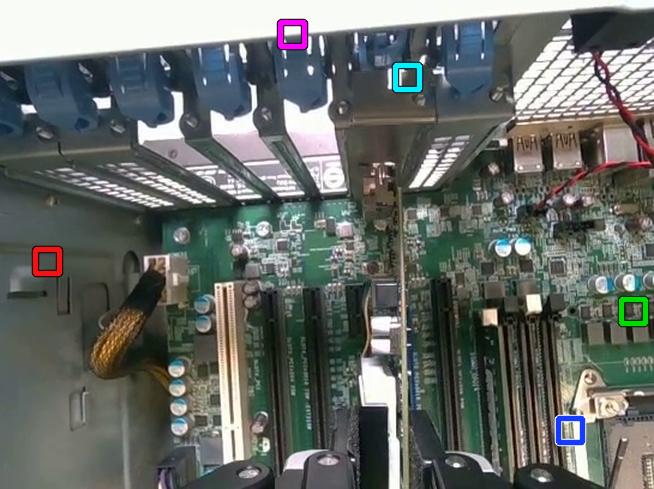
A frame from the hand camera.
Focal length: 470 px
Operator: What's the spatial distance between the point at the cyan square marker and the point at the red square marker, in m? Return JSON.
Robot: {"answer_m": 0.134}
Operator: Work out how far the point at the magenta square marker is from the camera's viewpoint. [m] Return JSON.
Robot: {"answer_m": 0.086}
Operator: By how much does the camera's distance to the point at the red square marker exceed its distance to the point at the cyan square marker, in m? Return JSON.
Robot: {"answer_m": 0.042}
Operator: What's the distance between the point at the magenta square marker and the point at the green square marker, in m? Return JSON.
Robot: {"answer_m": 0.212}
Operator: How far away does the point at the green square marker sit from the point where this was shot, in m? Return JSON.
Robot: {"answer_m": 0.217}
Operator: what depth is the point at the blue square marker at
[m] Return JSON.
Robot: {"answer_m": 0.217}
